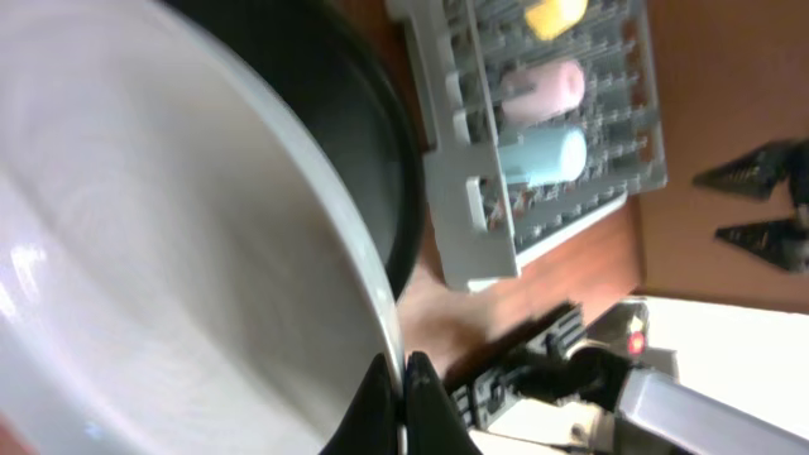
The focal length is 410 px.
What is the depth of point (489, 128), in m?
0.410
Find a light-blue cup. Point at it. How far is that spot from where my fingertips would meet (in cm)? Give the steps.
Where the fingertips would meet: at (401, 374), depth ≈ 9.5 cm
Light-blue cup: at (544, 159), depth ≈ 45.6 cm
Forward = object depth - fingertip depth = 45.6 - 9.5 = 36.1 cm
Right of the fingertips ≈ 15.5 cm
Down from the fingertips ≈ -11.0 cm
Distance = √(forward² + right² + down²) = √(36.1² + 15.5² + (-11.0)²) = 40.8 cm
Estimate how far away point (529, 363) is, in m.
0.533
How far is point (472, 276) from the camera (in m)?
0.464
